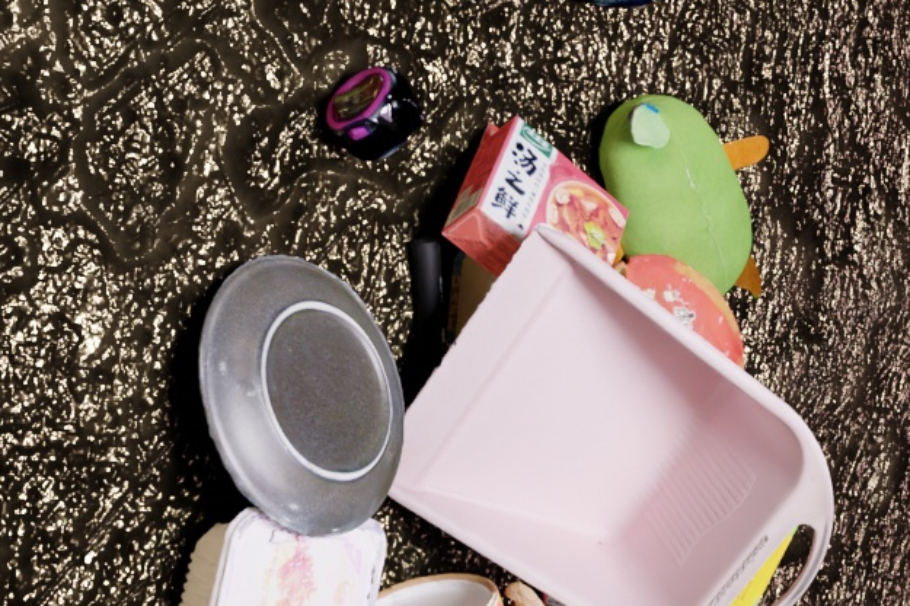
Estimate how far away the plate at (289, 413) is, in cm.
82.5
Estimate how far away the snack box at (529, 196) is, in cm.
94.4
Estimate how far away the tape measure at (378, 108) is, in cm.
84.3
